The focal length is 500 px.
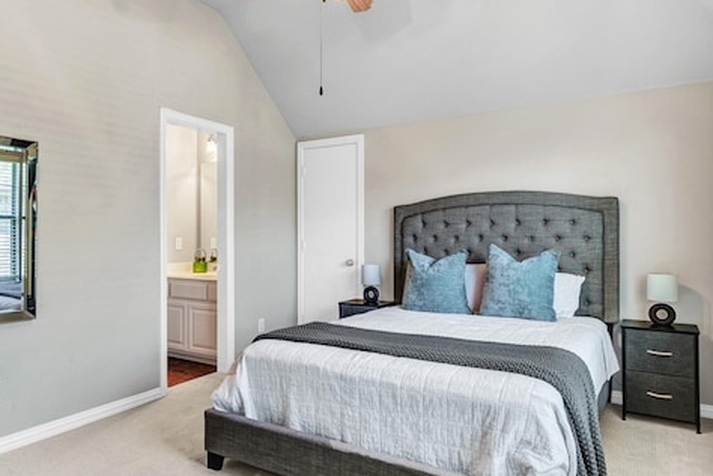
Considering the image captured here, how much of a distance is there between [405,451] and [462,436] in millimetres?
259

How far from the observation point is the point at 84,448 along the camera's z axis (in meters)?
2.81

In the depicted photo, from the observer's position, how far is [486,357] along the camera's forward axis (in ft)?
7.19

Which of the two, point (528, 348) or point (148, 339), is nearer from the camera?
point (528, 348)

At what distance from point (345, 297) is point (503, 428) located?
3.04m

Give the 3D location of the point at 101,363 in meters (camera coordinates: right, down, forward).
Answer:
(-1.73, 0.85, 3.29)

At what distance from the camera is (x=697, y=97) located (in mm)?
3468

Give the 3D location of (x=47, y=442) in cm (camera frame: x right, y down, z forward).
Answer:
(-185, 122, 289)

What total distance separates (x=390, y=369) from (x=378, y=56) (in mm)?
2770

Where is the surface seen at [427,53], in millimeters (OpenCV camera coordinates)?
(548, -1430, 3895)

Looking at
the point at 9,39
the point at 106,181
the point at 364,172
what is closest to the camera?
the point at 9,39

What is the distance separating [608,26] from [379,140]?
2010 mm

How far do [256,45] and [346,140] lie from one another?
3.88 feet

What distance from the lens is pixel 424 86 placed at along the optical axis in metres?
4.16

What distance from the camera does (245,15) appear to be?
4074mm

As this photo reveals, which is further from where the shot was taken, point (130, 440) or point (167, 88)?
point (167, 88)

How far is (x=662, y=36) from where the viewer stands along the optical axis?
10.8ft

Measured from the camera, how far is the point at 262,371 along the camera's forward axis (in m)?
2.49

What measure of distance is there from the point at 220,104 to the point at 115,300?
1.84 meters

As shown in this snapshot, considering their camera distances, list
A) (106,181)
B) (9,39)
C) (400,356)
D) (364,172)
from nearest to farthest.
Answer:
1. (400,356)
2. (9,39)
3. (106,181)
4. (364,172)

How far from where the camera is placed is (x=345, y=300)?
4806mm

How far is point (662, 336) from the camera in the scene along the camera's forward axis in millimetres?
3247
